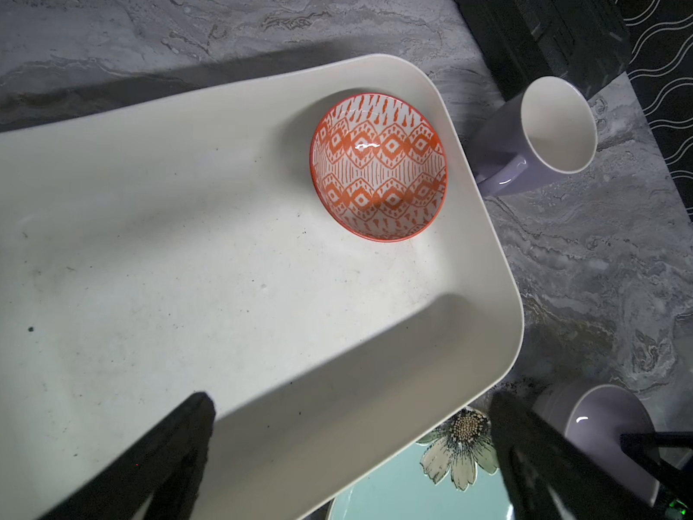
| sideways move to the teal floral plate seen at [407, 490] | Right by 5 centimeters. |
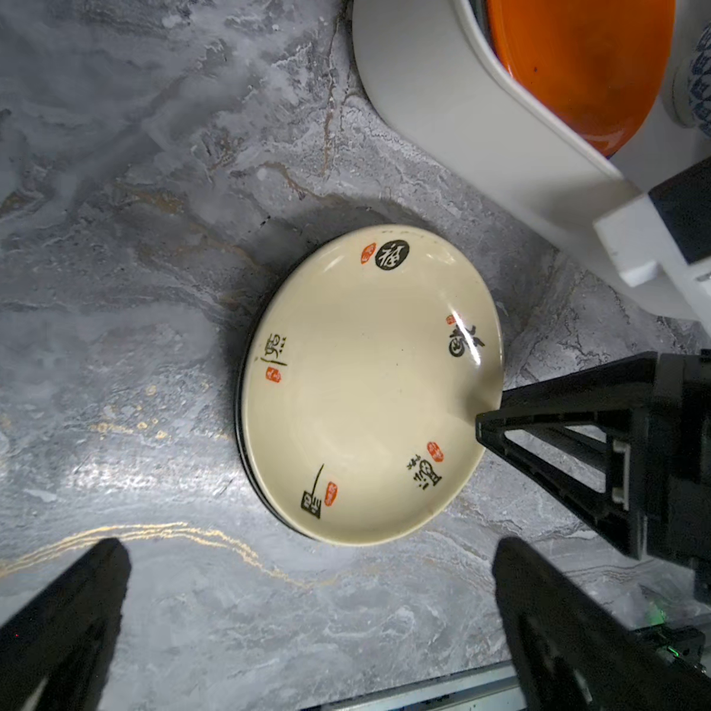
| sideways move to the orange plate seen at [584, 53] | Right by 15 centimeters. |
